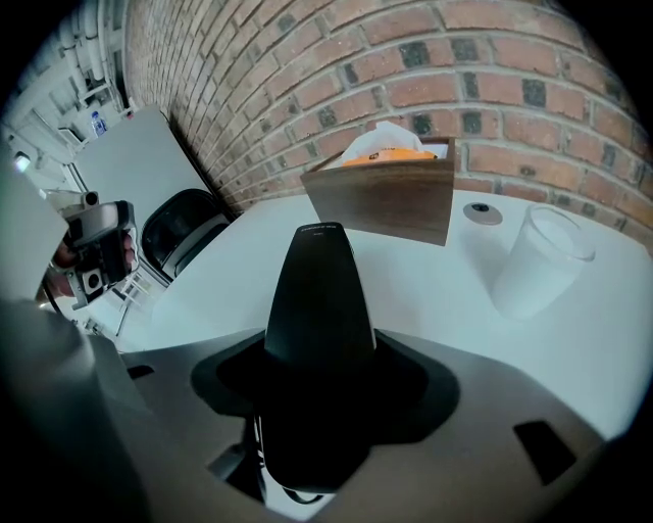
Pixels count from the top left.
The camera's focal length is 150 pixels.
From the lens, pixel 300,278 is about 10 centimetres away.
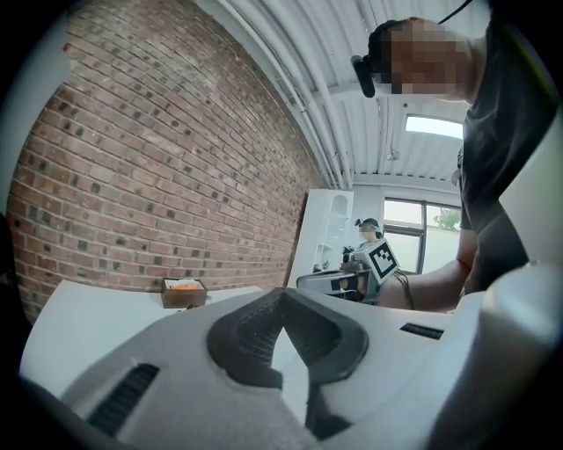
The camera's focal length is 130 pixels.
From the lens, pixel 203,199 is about 69 centimetres away.
